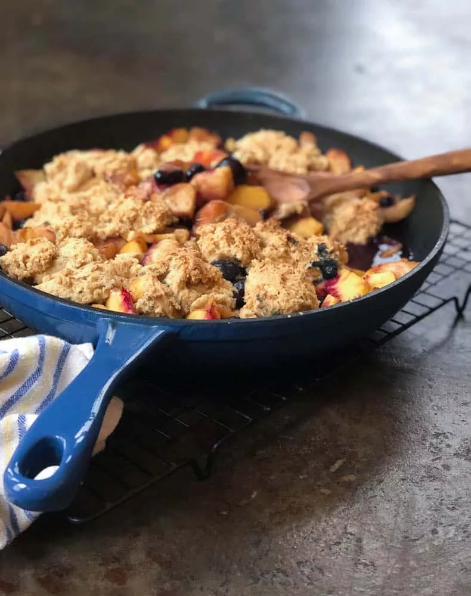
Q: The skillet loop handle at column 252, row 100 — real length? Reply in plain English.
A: The longest measurement of the skillet loop handle at column 252, row 100 is around 3.7 inches.
